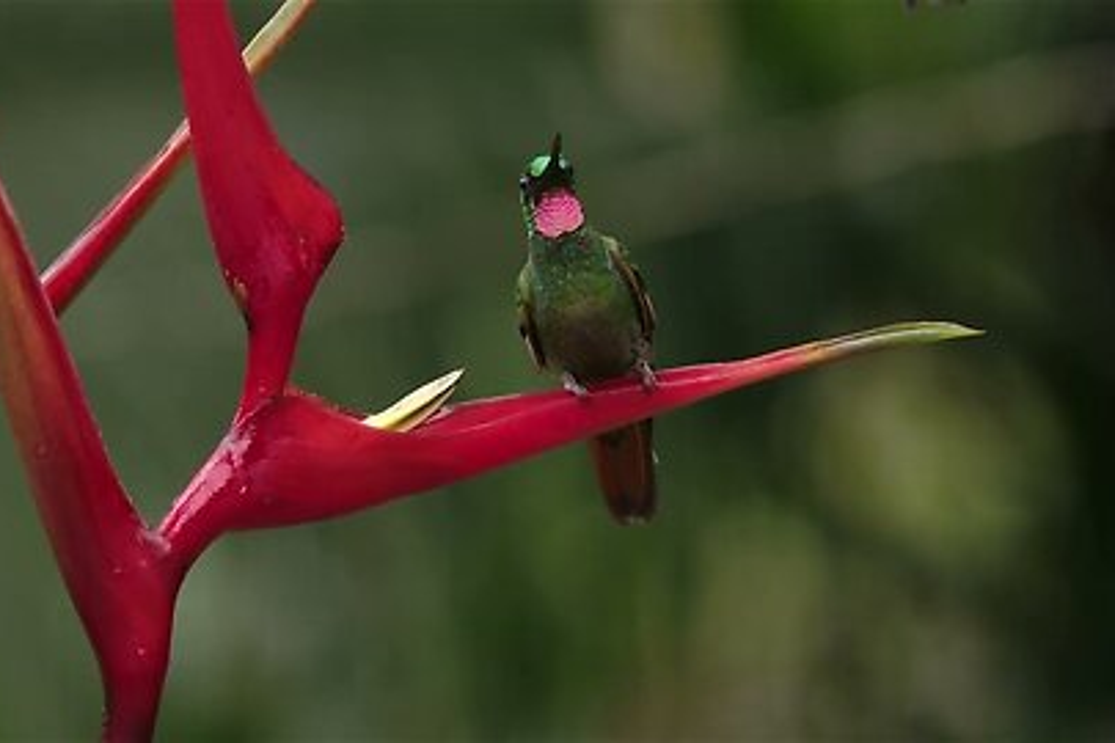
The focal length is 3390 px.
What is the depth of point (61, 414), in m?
0.627
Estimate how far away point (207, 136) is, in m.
0.641
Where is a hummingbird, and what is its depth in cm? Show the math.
Location: (587, 323)
Edge pixels: (540, 155), (642, 521)
Size in pixels = √((642 - 540)² + (521 - 155)²) = 380 px
Actual size ≈ 10.0 cm
Depth = focal length × actual size / size in pixels = 3390 × 10.0 / 380 = 89.2 cm
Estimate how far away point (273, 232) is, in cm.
65.7
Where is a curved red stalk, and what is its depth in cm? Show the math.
Location: (441, 449)
Edge pixels: (161, 526), (964, 328)
Size in pixels = √((964 - 161)² + (526 - 328)²) = 827 px
Actual size ≈ 16.0 cm
Depth = focal length × actual size / size in pixels = 3390 × 16.0 / 827 = 65.6 cm
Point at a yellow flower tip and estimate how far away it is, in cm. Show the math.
Location: (417, 405)
Edge pixels: (373, 427), (461, 378)
Size in pixels = √((461 - 373)² + (427 - 378)²) = 101 px
Actual size ≈ 2.0 cm
Depth = focal length × actual size / size in pixels = 3390 × 2.0 / 101 = 67.1 cm
